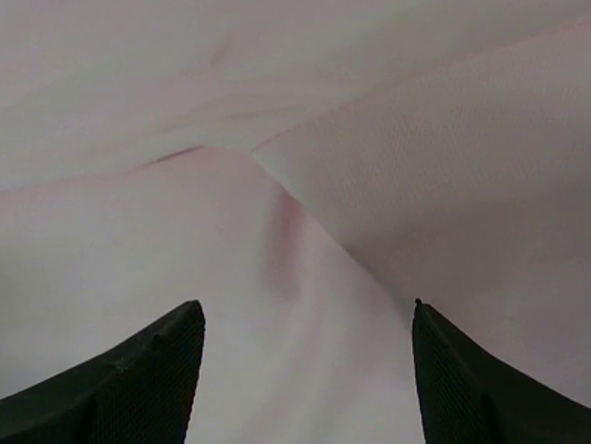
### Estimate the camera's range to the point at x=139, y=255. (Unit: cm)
about 23.9 cm

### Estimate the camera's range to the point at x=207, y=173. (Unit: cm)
about 21.3 cm

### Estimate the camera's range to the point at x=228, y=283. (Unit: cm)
about 21.9 cm

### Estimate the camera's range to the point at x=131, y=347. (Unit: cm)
about 11.2 cm

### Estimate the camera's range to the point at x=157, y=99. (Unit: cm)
about 21.6 cm

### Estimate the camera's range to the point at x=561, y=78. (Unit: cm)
about 14.9 cm

